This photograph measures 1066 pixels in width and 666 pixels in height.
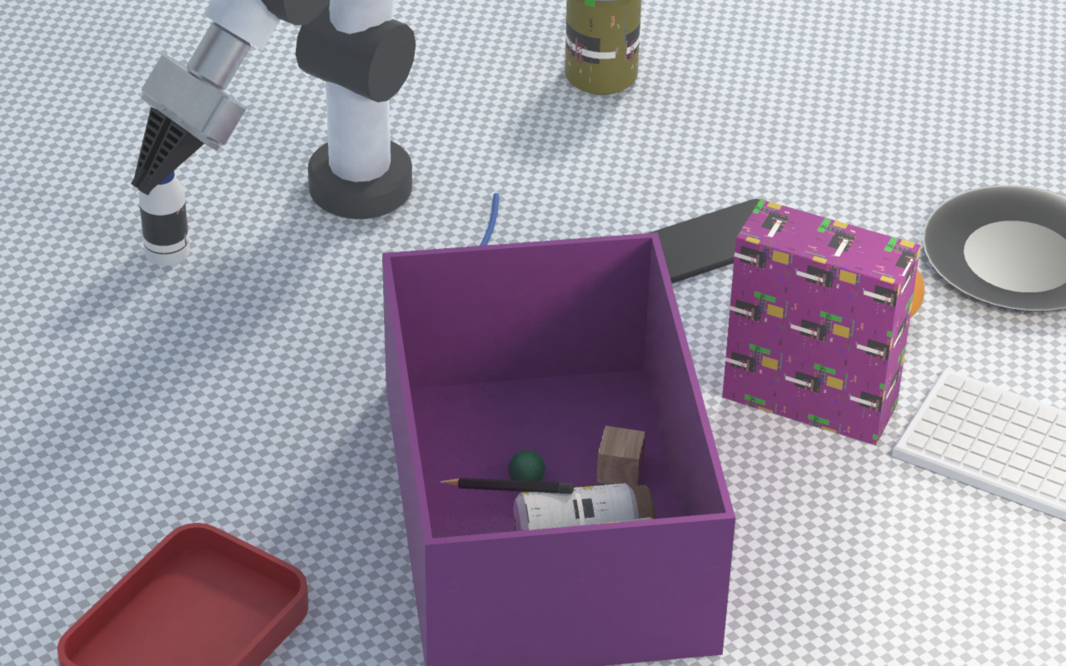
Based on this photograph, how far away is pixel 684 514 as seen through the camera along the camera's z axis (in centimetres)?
239.3

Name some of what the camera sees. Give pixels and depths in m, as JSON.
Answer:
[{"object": "bottle", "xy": [165, 222], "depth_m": 2.644}, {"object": "pencil", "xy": [511, 485], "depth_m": 2.342}]

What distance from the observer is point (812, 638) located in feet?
7.58

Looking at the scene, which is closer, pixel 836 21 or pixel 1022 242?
pixel 1022 242

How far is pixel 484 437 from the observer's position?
2.49 metres

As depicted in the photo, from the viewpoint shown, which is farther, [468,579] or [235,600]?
[235,600]

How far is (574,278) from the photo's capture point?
2478mm

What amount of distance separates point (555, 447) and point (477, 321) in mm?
141

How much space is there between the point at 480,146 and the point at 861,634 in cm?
78.5

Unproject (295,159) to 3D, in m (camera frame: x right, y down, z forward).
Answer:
(-0.256, -0.187, 2.818)

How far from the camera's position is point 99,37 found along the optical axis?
117.48 inches

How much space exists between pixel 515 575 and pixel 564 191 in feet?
2.27

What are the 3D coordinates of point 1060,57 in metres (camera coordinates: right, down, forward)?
(0.601, -0.313, 2.983)

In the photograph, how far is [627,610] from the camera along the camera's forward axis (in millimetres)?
2239

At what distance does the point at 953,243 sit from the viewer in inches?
106.87

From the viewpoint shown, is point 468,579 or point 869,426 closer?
point 468,579

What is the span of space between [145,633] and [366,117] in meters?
0.64

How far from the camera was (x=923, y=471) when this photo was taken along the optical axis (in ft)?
8.11
